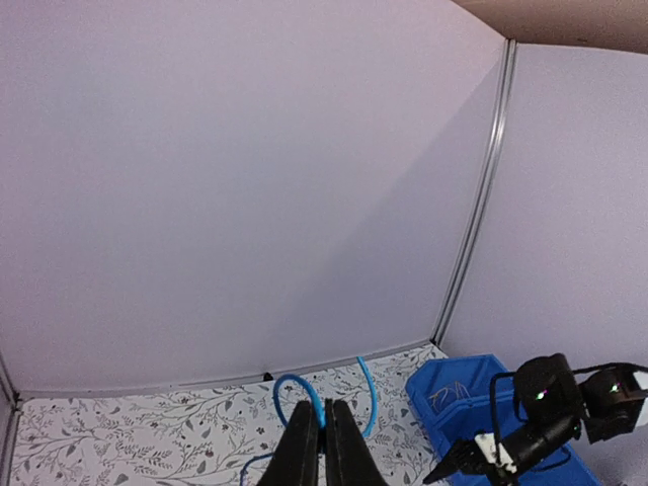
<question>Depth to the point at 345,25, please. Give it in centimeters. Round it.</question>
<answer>Maybe 57 cm.</answer>
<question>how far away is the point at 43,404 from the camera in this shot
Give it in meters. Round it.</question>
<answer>0.50 m or so.</answer>
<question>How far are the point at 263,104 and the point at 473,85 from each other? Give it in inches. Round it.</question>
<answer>Roughly 22 in.</answer>
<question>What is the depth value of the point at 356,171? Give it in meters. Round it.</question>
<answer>Somewhere near 0.70 m.</answer>
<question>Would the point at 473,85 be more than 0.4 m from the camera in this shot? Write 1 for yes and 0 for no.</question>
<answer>1</answer>
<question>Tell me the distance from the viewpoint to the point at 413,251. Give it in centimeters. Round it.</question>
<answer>About 86 cm from the camera.</answer>
